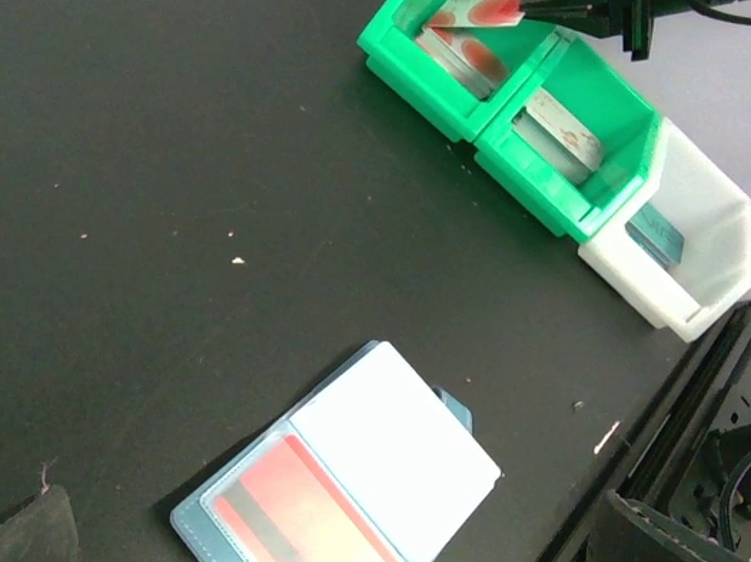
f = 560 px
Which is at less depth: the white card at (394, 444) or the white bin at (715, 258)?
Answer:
The white card.
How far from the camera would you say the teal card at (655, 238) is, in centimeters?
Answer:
About 53.0 cm.
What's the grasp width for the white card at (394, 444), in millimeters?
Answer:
About 95 mm.
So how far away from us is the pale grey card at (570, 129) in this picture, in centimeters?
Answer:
About 52.5 cm.
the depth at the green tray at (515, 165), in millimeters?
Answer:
About 434 mm.
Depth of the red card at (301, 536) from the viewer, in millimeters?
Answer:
About 245 mm.
